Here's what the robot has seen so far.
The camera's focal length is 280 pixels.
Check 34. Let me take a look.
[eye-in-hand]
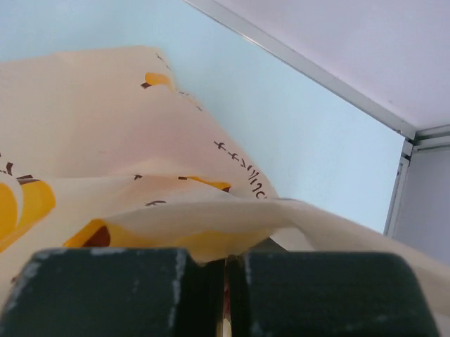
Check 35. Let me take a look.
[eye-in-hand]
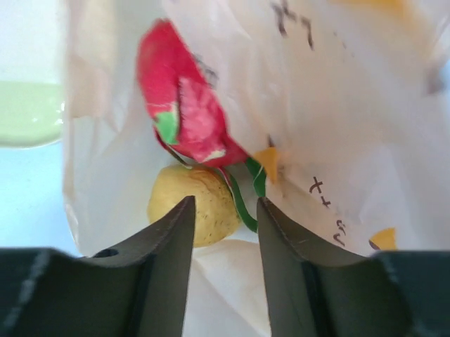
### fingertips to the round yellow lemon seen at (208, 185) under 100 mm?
yes

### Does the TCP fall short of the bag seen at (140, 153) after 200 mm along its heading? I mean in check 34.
no

